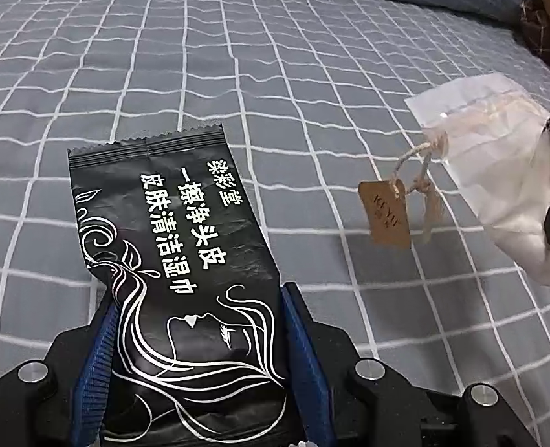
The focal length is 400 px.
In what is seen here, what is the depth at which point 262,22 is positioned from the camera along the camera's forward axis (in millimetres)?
461

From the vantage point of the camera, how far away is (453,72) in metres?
0.496

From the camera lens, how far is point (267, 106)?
0.323 m

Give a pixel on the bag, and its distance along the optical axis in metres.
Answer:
(520, 173), 0.139 metres

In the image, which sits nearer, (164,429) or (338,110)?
(164,429)

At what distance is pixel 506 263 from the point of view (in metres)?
0.267

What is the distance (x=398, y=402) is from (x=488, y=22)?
3.402ft

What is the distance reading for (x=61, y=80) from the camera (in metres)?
0.292

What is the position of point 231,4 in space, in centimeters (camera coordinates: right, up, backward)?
(-4.9, 29.9, -48.6)

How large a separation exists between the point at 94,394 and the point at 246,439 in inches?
1.54

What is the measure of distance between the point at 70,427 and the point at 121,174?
0.092 metres

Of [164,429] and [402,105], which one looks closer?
[164,429]

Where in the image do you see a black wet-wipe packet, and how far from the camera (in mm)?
(180,288), 109 mm

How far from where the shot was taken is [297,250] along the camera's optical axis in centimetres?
23.2

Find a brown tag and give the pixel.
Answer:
(384, 211)

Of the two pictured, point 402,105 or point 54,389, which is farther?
point 402,105

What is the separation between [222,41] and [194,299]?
0.366 metres

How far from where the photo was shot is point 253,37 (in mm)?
419

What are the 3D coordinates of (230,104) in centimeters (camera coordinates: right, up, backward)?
(-3.5, 9.7, -31.3)

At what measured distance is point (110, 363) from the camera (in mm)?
88
